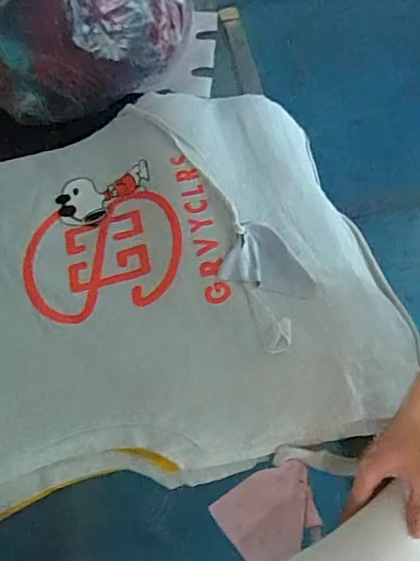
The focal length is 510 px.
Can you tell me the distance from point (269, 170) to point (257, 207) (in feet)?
0.31

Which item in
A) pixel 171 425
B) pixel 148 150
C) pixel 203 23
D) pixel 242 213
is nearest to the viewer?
pixel 171 425

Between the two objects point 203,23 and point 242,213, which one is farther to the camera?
point 203,23

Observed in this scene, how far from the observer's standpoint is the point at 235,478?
23.72 inches

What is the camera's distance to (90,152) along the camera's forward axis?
86.6 centimetres

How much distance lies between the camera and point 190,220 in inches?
28.89

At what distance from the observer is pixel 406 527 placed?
47.6 cm

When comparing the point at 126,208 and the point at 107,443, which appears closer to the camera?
the point at 107,443

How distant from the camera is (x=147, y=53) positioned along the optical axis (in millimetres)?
1007

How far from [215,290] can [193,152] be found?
0.821 ft

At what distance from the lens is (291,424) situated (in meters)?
0.57

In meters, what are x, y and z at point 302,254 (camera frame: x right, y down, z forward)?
(0.130, -0.032, 0.714)

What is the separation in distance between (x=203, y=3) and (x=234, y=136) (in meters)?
0.54

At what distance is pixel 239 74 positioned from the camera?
139.3 cm

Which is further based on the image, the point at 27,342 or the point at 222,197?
the point at 222,197

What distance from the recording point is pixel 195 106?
910 mm

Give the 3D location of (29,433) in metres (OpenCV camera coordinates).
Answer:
(-0.210, 0.181, 0.582)

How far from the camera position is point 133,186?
31.61 inches

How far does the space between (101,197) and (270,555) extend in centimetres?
56.3

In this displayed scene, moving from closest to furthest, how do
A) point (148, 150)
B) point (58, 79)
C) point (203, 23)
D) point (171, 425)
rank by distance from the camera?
point (171, 425), point (148, 150), point (58, 79), point (203, 23)

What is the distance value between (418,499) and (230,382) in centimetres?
24.4

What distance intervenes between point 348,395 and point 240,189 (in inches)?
13.46

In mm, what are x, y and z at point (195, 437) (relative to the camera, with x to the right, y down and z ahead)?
(-16, 186, 572)
